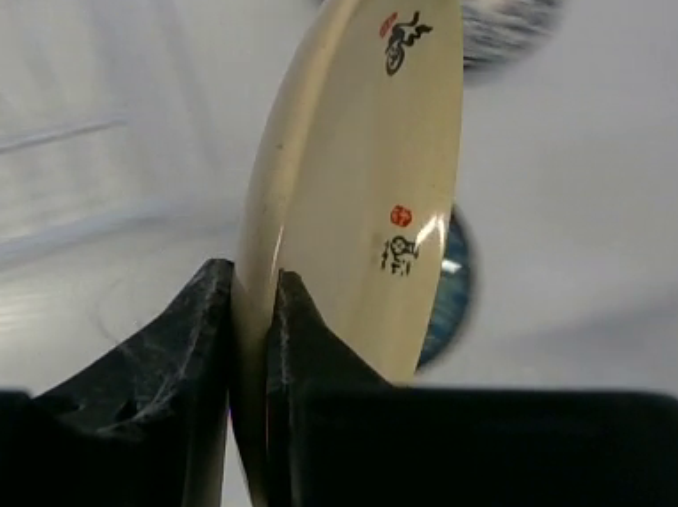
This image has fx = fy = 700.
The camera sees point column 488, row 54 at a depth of 21.0 inches.
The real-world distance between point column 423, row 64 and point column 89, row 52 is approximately 12.4 inches.
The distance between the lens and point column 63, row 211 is 16.9 inches.
